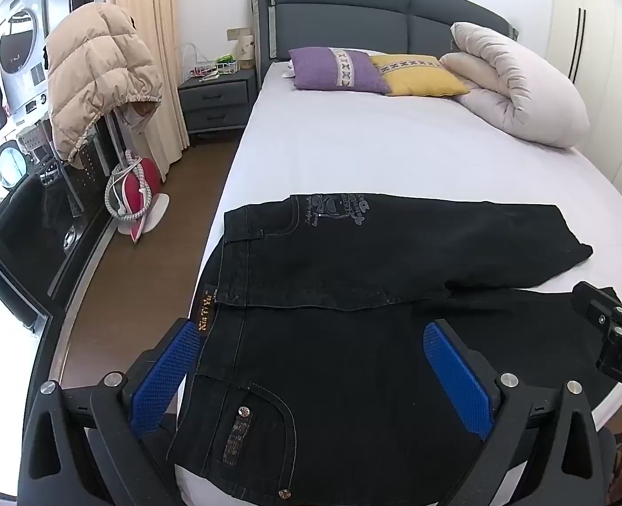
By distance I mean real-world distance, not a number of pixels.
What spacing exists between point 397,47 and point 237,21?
1.105m

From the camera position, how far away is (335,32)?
4.449 feet

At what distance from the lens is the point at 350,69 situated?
100.7 centimetres

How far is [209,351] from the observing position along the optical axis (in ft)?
0.910

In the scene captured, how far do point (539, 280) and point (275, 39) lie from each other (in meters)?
1.921

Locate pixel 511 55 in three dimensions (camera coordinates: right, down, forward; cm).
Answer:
(91.5, -89.2, 73.9)

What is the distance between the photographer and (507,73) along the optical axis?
79.1 cm

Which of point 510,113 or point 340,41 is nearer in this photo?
point 510,113

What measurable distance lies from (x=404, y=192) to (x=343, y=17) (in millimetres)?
1564

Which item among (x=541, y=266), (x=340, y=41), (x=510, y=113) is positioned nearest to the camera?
(x=541, y=266)

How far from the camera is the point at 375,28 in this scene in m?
1.327

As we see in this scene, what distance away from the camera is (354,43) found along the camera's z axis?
4.643 ft

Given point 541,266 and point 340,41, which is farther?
point 340,41

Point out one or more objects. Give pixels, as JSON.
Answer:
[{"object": "beige puffer jacket", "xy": [98, 74]}, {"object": "beige curtain", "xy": [152, 47]}, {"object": "grey nightstand", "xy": [215, 100]}, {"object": "red iron", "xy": [136, 188]}]

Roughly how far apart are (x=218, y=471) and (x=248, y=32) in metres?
2.105

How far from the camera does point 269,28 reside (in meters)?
1.368

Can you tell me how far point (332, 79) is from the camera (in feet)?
3.320

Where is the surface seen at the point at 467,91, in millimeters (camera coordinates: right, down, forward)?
(810, -829, 1066)
